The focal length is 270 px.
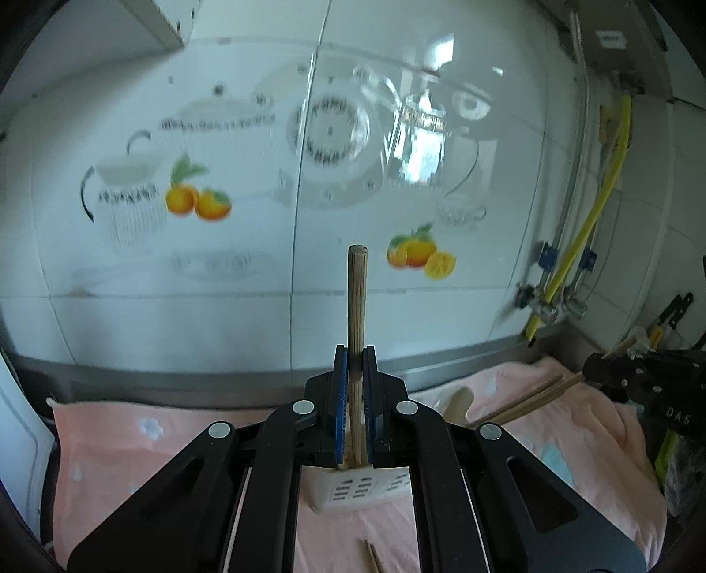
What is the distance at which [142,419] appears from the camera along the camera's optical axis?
23.9 cm

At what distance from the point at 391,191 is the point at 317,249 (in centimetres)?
9.4

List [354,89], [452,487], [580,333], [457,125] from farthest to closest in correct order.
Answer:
[580,333] → [457,125] → [354,89] → [452,487]

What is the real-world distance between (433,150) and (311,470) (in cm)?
34.9

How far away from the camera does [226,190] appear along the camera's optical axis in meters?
0.210

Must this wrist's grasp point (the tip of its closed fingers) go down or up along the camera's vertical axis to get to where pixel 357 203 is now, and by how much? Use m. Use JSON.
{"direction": "up", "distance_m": 0.114}

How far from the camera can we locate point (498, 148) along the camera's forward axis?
0.273 m

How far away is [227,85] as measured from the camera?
0.546 feet

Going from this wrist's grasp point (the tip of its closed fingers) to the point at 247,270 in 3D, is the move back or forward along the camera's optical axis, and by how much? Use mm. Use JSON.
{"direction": "forward", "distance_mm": 120}

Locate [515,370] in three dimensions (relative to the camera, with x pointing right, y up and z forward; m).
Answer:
(0.308, -0.165, 0.444)

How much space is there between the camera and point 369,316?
32.3 cm

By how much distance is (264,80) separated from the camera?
175 millimetres

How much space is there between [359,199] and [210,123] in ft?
0.522

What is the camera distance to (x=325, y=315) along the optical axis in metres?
0.303

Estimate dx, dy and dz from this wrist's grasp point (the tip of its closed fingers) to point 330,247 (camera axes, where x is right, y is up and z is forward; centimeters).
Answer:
(-2.5, 7.2, 13.8)

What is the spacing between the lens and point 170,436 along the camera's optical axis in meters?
0.256

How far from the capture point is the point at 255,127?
19.3cm

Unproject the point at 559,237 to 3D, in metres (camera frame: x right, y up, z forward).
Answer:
(0.317, 0.074, 0.332)

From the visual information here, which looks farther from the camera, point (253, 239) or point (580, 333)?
point (580, 333)

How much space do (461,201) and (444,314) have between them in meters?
0.158

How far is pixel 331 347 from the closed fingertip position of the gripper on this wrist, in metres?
0.203

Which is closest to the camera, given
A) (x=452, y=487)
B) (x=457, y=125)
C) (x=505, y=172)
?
(x=452, y=487)

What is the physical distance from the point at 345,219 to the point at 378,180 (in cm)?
5.1

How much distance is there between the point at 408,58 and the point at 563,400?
650mm

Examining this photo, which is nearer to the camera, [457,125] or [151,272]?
[151,272]

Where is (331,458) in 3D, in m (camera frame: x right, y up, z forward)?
(-0.007, -0.048, 0.064)

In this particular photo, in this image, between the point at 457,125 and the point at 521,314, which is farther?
the point at 521,314
